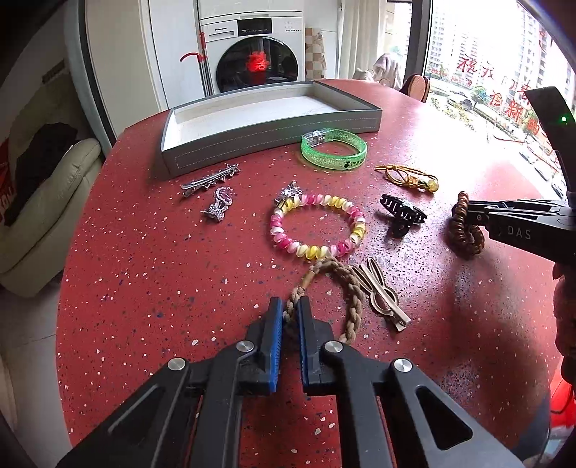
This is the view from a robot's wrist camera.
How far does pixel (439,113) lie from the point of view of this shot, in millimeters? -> 390 millimeters
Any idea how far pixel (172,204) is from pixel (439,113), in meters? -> 0.600 meters
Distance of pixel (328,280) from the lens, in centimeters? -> 14.1 centimeters
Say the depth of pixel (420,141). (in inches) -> 10.6 inches
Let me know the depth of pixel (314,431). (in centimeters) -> 8.6 centimeters
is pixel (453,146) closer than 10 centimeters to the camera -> No
